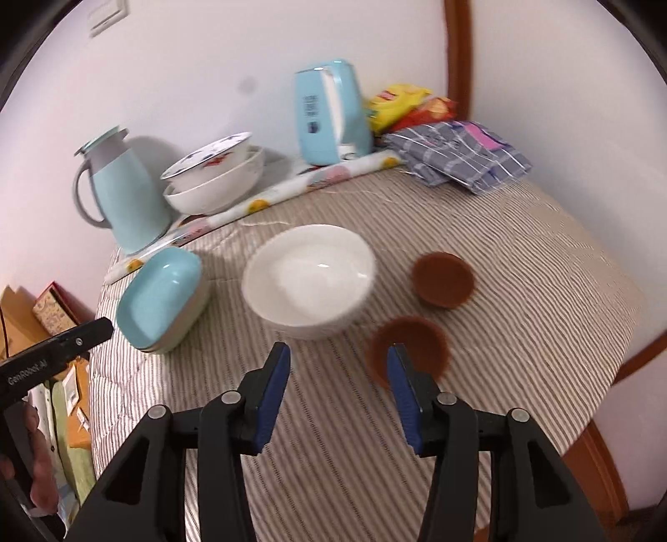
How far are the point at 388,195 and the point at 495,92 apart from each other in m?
0.501

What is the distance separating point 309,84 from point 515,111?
0.514m

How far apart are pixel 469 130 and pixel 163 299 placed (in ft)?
2.056

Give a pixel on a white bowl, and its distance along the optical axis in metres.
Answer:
(310, 277), 0.272 metres

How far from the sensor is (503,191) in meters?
0.386

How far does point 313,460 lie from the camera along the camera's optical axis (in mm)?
182

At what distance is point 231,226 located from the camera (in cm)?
38.6

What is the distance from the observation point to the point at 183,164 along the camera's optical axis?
407mm

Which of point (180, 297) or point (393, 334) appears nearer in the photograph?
point (393, 334)

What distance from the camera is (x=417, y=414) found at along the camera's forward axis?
2.84 inches

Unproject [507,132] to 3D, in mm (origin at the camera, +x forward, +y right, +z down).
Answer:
(487, 451, -404)

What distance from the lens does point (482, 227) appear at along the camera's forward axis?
0.327 metres

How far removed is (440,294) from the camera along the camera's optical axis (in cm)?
25.1

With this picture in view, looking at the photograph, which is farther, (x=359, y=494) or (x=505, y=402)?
(x=505, y=402)

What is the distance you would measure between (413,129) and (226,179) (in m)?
0.346

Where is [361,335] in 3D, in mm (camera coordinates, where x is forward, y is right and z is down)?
(252, 22, 52)

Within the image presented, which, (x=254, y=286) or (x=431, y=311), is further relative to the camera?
(x=431, y=311)

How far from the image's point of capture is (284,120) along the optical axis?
47.1cm
